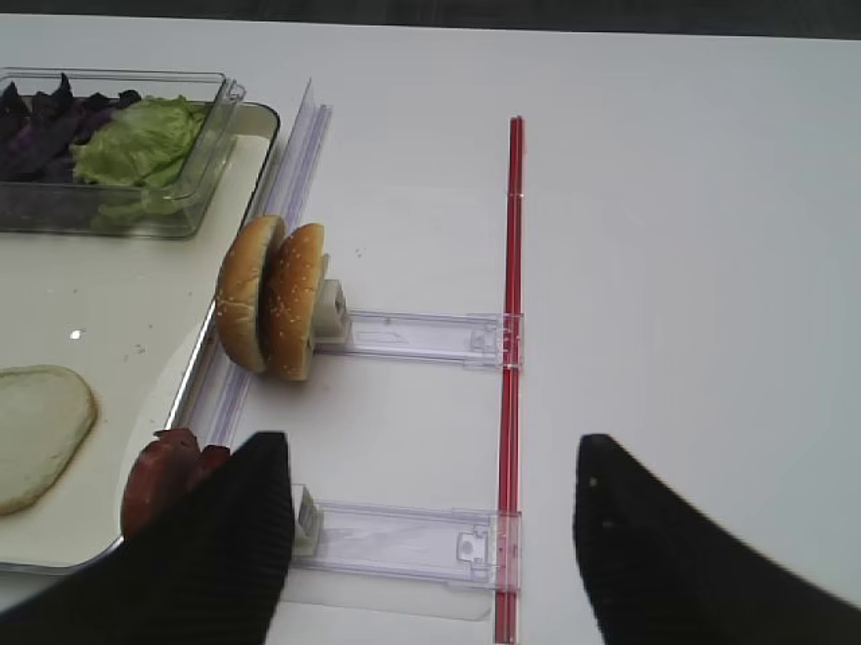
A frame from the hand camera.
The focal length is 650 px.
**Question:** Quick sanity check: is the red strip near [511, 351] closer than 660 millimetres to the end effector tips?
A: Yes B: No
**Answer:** A

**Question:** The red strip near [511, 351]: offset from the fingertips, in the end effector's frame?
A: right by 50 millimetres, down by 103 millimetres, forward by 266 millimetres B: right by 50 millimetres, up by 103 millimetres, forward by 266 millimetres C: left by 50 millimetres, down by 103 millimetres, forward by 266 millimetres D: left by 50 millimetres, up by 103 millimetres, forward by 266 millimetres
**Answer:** A

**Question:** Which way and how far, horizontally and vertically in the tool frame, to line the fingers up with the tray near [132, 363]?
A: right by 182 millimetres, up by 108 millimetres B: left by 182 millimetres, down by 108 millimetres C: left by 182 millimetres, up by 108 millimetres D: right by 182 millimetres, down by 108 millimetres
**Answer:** B

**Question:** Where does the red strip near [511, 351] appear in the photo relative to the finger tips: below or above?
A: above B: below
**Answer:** A

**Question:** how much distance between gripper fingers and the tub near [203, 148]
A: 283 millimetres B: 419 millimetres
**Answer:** B

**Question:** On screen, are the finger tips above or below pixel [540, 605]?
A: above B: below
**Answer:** A

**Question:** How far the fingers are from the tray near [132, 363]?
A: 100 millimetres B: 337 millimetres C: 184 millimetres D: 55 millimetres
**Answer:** B

